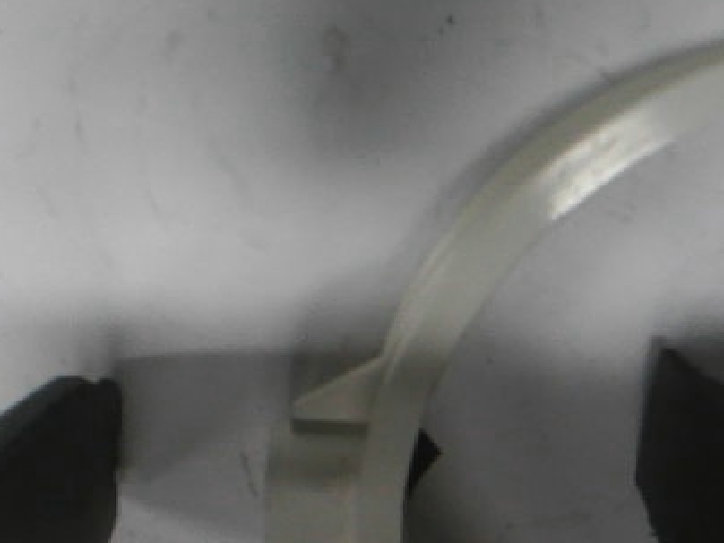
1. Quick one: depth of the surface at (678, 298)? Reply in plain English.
Depth: 4.8 inches.
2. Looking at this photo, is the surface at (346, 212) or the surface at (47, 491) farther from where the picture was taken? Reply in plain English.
The surface at (346, 212), it's more distant.
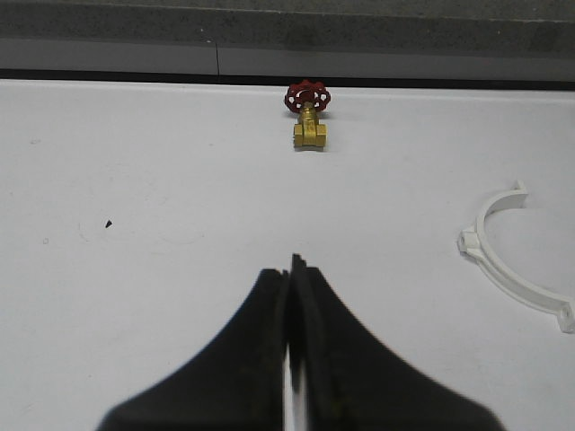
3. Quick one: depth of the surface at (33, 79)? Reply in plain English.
Depth: 21.4 inches.
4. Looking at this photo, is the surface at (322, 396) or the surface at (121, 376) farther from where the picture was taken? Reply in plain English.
The surface at (121, 376), it's more distant.
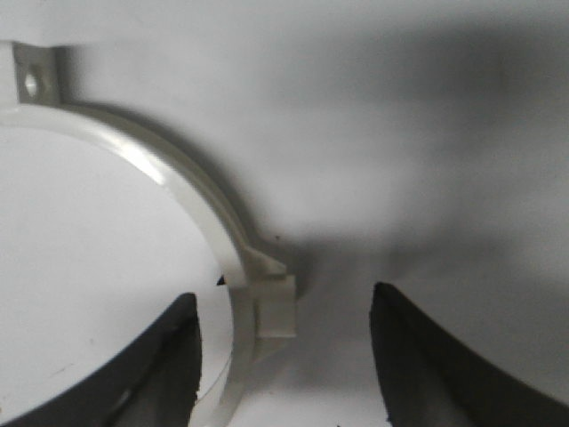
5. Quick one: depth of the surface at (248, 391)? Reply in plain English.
Depth: 5.8 inches.
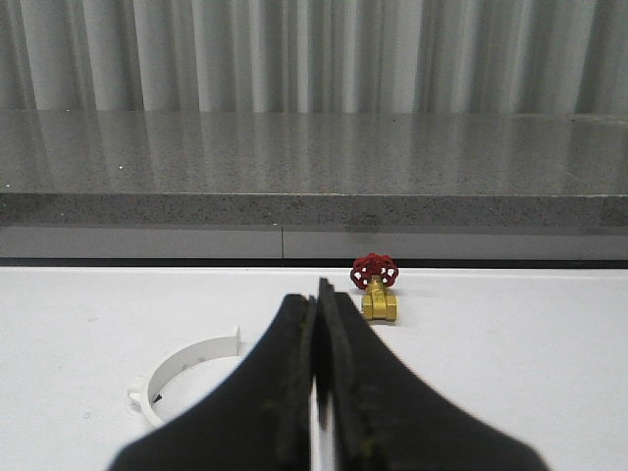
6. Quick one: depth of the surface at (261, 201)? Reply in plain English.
Depth: 22.3 inches.
